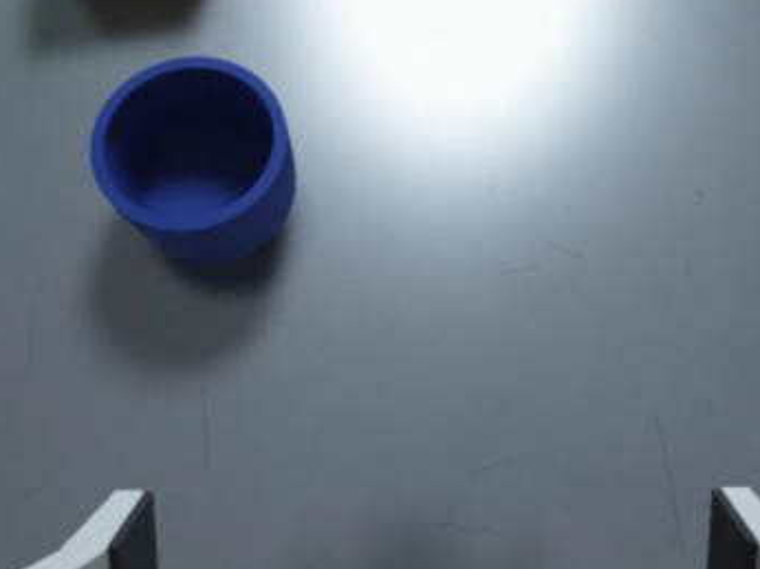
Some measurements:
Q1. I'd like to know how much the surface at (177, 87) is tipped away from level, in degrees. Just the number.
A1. 89

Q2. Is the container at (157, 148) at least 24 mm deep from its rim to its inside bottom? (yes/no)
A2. Yes.

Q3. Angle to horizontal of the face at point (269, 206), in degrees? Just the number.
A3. 89

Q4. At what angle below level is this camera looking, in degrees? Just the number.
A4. 73

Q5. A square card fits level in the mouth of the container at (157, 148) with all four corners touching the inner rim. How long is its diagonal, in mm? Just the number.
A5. 58

